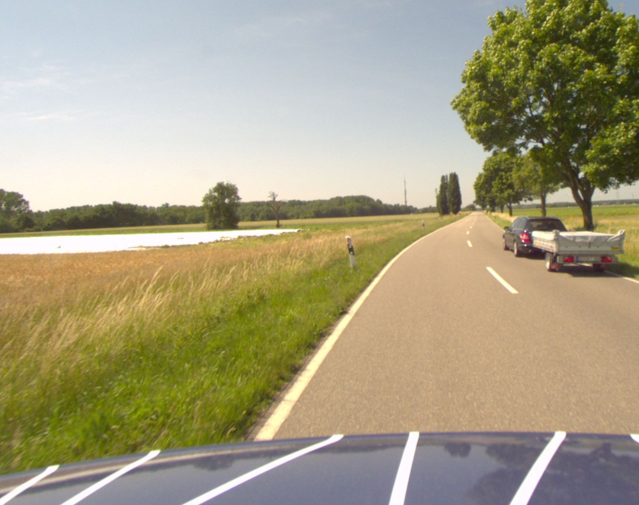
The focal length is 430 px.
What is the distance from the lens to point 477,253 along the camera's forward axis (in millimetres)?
16402

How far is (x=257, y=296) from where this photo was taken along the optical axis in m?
8.79

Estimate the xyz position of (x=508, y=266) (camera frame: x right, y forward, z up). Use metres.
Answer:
(5.83, 12.38, -0.47)

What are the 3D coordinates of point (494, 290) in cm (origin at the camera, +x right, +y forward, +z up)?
(375, 871, -83)

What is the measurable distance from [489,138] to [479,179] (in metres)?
56.7

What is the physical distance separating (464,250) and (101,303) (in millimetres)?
13071

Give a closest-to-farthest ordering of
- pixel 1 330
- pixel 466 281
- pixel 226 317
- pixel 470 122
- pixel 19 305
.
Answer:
pixel 226 317 < pixel 1 330 < pixel 466 281 < pixel 19 305 < pixel 470 122

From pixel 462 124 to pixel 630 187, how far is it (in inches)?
333

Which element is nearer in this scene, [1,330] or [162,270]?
[1,330]

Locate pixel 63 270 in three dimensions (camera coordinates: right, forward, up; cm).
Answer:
(-1173, 2421, -75)

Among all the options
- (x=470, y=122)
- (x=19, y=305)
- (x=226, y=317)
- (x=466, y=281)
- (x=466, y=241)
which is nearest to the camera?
(x=226, y=317)

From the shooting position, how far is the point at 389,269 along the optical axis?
1284 centimetres

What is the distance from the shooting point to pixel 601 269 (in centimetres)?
762

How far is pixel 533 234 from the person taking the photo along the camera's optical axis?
11.5 m

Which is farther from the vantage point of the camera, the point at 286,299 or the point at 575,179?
the point at 575,179

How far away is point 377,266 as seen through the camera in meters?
12.5

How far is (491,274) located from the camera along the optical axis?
1090 cm

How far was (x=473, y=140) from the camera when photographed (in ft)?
72.0

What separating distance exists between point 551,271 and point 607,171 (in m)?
7.17

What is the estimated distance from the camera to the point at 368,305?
26.1ft

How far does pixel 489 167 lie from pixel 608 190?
50933mm

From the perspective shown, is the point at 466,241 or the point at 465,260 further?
the point at 466,241

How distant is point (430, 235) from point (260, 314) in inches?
974
